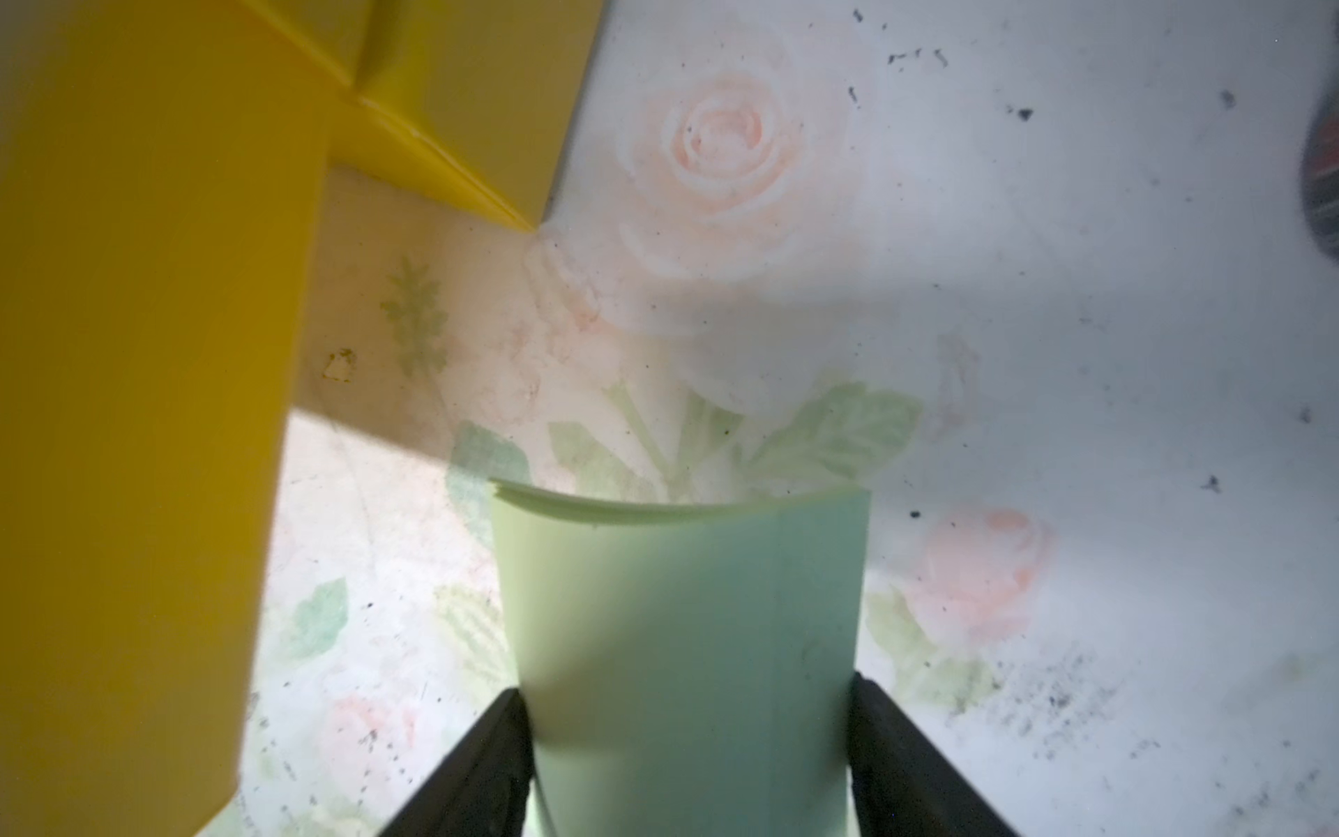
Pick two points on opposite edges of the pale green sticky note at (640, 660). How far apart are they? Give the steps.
Actual size ~ 6.3 cm
Opposite edges: (512, 658), (854, 665)
Apparent size = sqrt((854 - 512)**2 + (665 - 658)**2) = 342 px
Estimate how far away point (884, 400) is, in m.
0.149
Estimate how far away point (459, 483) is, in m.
0.161
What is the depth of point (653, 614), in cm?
7.0
